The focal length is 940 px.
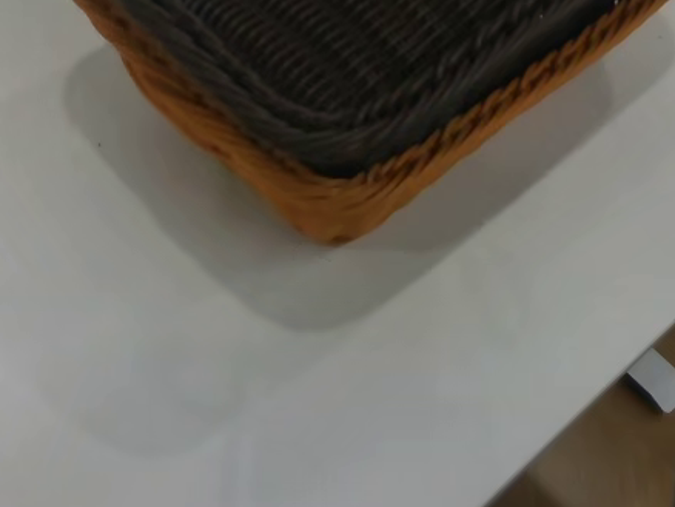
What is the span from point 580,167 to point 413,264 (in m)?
0.110

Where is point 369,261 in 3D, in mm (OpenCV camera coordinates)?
(16, 4, 466)

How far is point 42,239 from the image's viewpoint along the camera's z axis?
0.484m

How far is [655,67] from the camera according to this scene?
53.2cm

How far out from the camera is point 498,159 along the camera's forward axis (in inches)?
19.73

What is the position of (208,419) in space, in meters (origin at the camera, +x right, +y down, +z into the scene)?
(-0.058, 0.075, 0.431)

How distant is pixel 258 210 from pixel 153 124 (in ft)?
0.254

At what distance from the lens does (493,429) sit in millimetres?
428

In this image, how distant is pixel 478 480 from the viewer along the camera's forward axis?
41.7 centimetres

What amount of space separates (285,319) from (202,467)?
0.256 feet

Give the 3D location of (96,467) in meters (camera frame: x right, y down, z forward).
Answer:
(-0.106, 0.095, 0.425)

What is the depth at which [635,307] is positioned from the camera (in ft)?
1.507

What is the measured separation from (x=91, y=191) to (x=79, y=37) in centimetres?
9.9

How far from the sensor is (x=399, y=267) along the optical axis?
464mm

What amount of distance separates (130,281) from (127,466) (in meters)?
0.094

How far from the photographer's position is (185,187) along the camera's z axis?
0.494m

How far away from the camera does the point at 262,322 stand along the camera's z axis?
451 mm

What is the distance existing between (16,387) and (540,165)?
11.12 inches
